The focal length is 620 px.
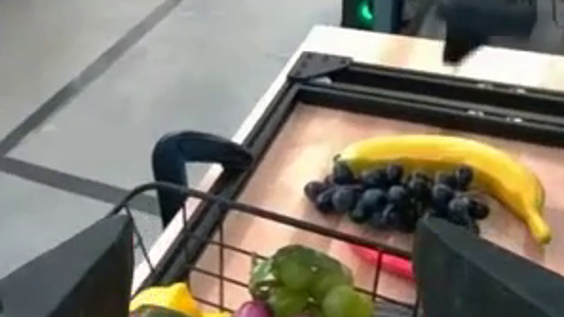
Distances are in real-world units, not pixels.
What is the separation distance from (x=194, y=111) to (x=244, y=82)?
0.25m

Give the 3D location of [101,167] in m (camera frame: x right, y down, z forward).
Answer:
(-0.585, 0.030, 1.947)

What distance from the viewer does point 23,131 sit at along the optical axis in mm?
2118

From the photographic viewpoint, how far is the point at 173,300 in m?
0.36

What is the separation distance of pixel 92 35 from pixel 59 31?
179mm

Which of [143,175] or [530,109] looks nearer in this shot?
[530,109]

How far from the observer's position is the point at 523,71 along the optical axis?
0.70 m

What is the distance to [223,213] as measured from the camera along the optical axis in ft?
1.75

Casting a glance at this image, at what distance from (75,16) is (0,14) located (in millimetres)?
404

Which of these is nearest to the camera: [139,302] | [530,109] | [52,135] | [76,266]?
[76,266]

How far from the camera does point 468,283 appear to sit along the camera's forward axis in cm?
9.0

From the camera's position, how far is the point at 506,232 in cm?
52.0

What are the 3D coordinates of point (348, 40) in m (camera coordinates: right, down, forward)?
(0.081, -0.147, 0.773)

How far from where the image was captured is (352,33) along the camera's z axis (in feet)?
2.59

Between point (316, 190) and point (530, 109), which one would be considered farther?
point (530, 109)

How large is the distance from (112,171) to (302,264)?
1.71m

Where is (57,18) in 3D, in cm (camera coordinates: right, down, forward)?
(-107.6, -67.3, 284.6)

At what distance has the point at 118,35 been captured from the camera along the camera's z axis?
2.67 m

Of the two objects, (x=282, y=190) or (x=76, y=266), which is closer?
(x=76, y=266)

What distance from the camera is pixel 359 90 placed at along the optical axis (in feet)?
2.20

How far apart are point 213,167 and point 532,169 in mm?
292

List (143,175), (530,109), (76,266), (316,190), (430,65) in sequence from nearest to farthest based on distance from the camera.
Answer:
(76,266) → (316,190) → (530,109) → (430,65) → (143,175)

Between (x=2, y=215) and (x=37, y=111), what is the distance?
22.28 inches
